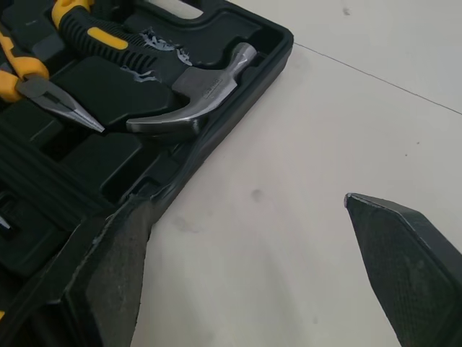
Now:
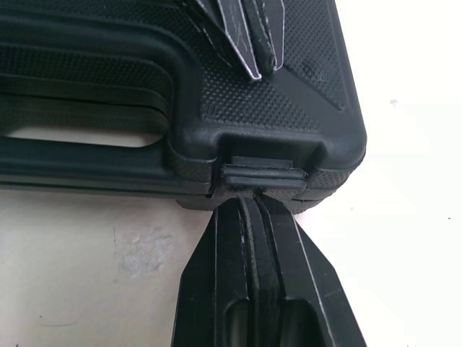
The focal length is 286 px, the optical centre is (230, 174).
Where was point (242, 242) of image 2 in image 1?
on the gripper
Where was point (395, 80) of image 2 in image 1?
[264, 204]
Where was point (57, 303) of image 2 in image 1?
out of view
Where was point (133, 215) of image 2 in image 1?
out of view
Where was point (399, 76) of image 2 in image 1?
[268, 196]
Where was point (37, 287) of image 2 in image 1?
out of view
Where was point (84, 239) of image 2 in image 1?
out of view
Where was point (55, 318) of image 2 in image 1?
out of view
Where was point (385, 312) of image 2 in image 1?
out of view
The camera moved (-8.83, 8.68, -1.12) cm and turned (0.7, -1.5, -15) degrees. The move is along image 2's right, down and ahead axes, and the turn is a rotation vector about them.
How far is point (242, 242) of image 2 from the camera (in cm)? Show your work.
Same point in image 1: it moves with the camera, so can't triangulate
Estimated depth ≈ 6.6 cm
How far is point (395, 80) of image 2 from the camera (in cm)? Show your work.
Same point in image 1: (264, 204)
Lens distortion: small
With the camera's turn undone = (264, 204) rotated by (-0.7, 1.5, 15) degrees = (262, 216)
Disparity in y = 216 - 80 = 136 px
Pixels from centre = 216 - 174 = 42 px
Depth = (focal length · move down - pixels from centre · move ahead) / disparity = (286 · 8.68 - 42 · (-1.12)) / 136 = (2482.48 - (-47.04)) / 136 = 2529.52 / 136 = 18.6 cm
